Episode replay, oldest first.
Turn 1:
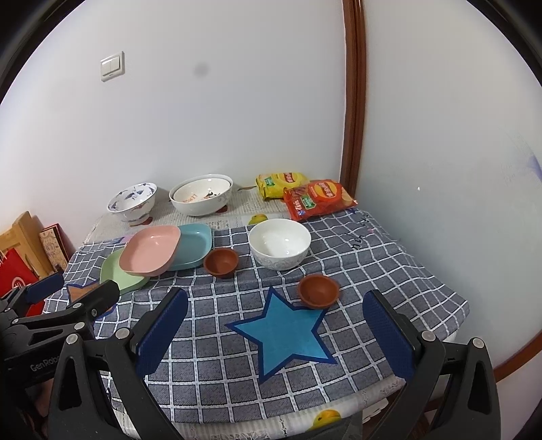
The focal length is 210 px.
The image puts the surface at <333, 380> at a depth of 23.3 centimetres.
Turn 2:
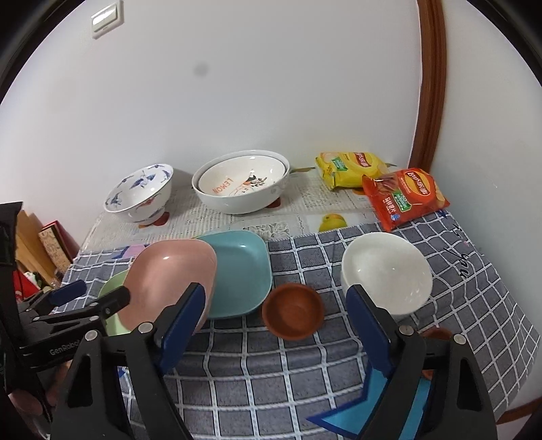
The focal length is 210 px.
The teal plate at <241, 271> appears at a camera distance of 30.2 centimetres.
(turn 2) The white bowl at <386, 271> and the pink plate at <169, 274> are 30.1 centimetres apart.
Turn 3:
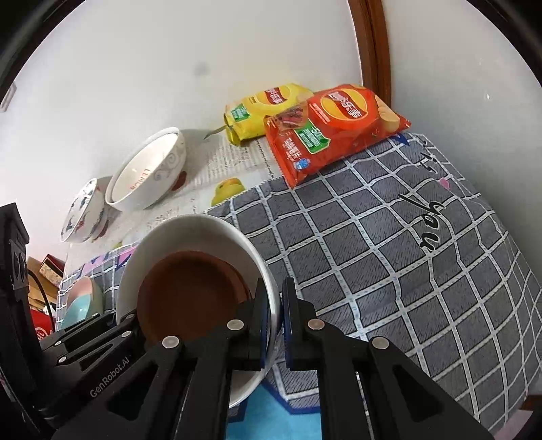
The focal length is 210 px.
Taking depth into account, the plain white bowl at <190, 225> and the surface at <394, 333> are 18.7 centimetres apart.
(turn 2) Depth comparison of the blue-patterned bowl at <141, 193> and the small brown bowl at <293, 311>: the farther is the blue-patterned bowl.
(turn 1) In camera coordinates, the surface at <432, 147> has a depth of 38.6 centimetres.
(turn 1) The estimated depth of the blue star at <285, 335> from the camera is 29.9 centimetres.
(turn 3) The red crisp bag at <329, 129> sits 23.1 centimetres from the camera.
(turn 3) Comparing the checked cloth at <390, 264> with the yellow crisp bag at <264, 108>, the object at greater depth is the yellow crisp bag.
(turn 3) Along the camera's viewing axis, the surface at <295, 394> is 14.3 centimetres out.
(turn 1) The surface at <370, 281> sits 37.8 centimetres from the camera.
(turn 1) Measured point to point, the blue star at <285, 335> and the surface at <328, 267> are 16.7 centimetres apart.
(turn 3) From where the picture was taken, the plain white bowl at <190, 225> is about 12.9 centimetres away.
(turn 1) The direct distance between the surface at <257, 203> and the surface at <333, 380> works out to 51.2 centimetres.
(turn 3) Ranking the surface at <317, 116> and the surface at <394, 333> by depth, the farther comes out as the surface at <317, 116>.
